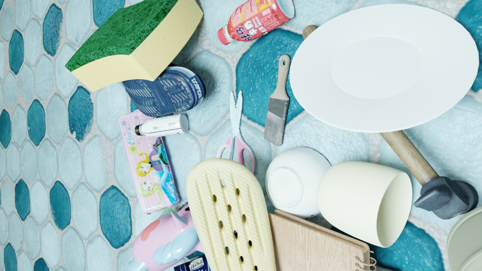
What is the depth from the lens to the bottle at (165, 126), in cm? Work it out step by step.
Opposite edges: (134, 130), (188, 122)
Physical size across the view ≈ 11.6 cm
Apparent size = √((188 - 134)² + (130 - 122)²) = 55 px
Focal length ≈ 350 px
Distance = focal length × physical size / apparent size = 350 × 11.6 / 55 = 73.8 cm
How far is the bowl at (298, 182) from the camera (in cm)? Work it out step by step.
Opposite edges: (301, 147), (301, 217)
Physical size across the view ≈ 11.0 cm
Apparent size = 217 - 147 = 70 px
Distance = focal length × physical size / apparent size = 350 × 11.0 / 70 = 55.0 cm
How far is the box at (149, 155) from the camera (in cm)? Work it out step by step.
Opposite edges: (134, 110), (161, 209)
Physical size across the view ≈ 23.7 cm
Apparent size = √((161 - 134)² + (209 - 110)²) = 103 px
Distance = focal length × physical size / apparent size = 350 × 23.7 / 103 = 80.5 cm
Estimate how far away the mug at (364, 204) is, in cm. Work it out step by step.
Opposite edges: (316, 202), (411, 202)
Physical size across the view ≈ 12.7 cm
Apparent size = 411 - 316 = 95 px
Distance = focal length × physical size / apparent size = 350 × 12.7 / 95 = 46.8 cm
